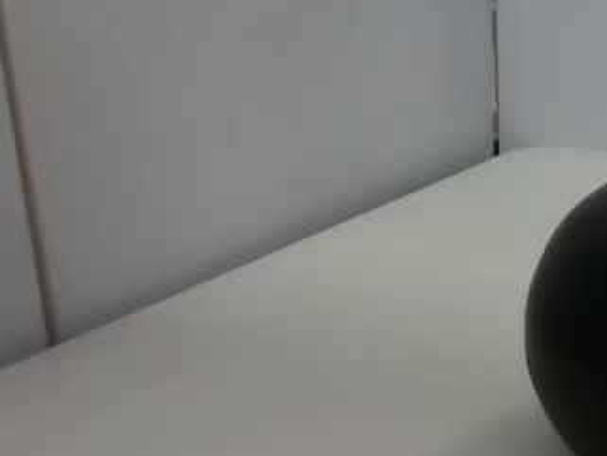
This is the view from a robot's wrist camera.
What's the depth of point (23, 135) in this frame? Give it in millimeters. ~465 mm
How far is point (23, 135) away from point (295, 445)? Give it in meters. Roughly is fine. ~0.18 m
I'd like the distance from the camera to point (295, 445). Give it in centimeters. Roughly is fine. ~37 cm
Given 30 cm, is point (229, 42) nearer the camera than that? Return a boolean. false
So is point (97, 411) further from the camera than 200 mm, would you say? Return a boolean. true
